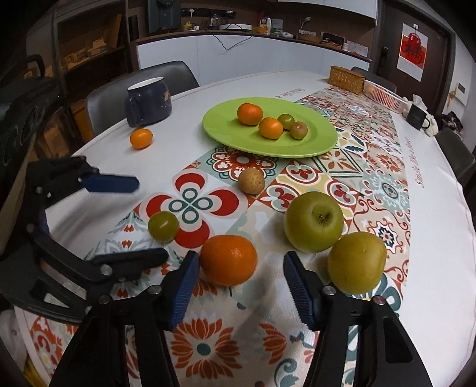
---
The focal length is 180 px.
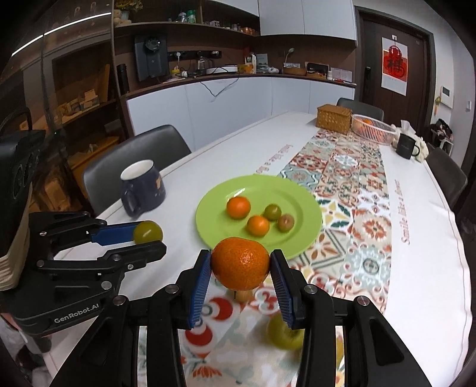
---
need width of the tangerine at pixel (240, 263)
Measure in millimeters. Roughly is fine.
Edge to edge, the tangerine at pixel (240, 263) spans 36 mm.
